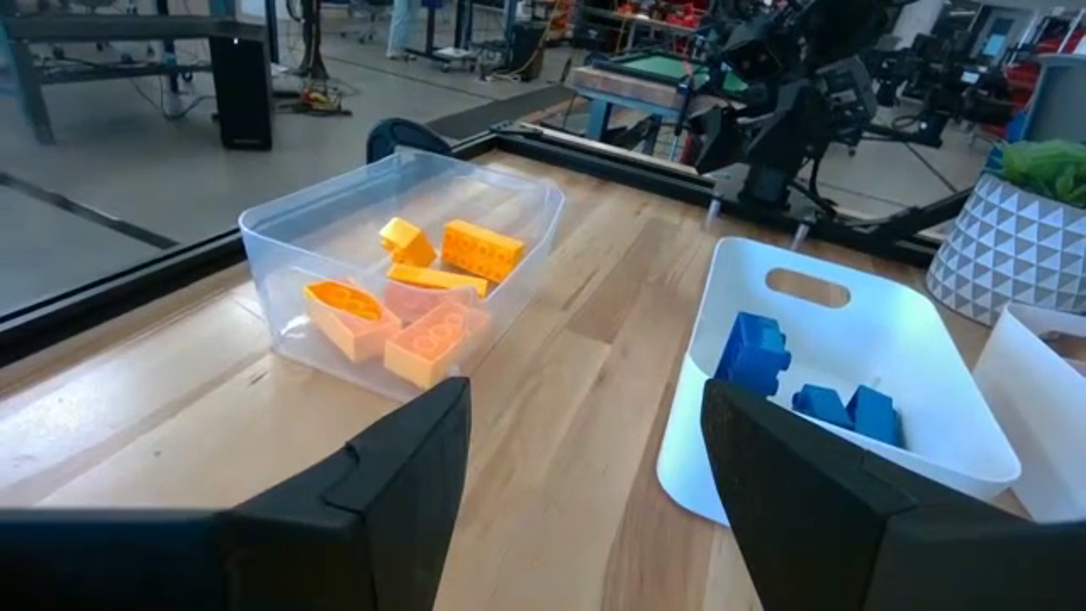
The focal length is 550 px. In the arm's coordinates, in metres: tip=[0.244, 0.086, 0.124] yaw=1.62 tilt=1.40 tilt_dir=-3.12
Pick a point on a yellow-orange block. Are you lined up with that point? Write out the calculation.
Yellow-orange block: pixel (481, 252)
Spot straight below the gripper: below the image
Offset right in the image ≈ -0.045 m
Offset up in the image ≈ 0.308 m
Image right, in the arm's axes = (cos(yaw), sin(yaw)) = (cos(1.62), sin(1.62)) = (-0.049, 0.999)
Image up, in the arm's axes = (-sin(yaw), cos(yaw)) = (-0.999, -0.049)
Move = offset right * image right + offset up * image up = -0.045 * (-0.049, 0.999) + 0.308 * (-0.999, -0.049) = (-0.305, -0.060) m
Target = tip + move = (0.244, 0.086) + (-0.305, -0.060) = (-0.061, 0.026) m
Distance to move = sqrt((-0.305)^2 + (-0.060)^2) = 0.311 m
Lined up (within 0.02 m)? 0.311 >= 0.02, so no
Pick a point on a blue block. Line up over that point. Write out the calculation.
Blue block: pixel (817, 401)
Spot straight below the gripper: below the image
Offset right in the image ≈ 0.159 m
Offset up in the image ≈ 0.155 m
Image right, in the arm's axes = (cos(yaw), sin(yaw)) = (cos(1.62), sin(1.62)) = (-0.049, 0.999)
Image up, in the arm's axes = (-sin(yaw), cos(yaw)) = (-0.999, -0.049)
Move = offset right * image right + offset up * image up = 0.159 * (-0.049, 0.999) + 0.155 * (-0.999, -0.049) = (-0.163, 0.151) m
Target = tip + move = (0.244, 0.086) + (-0.163, 0.151) = (0.081, 0.237) m
Distance to move = sqrt((-0.163)^2 + 0.151^2) = 0.222 m
Lined up to begin with (within 0.02 m)? 0.222 >= 0.02, so no
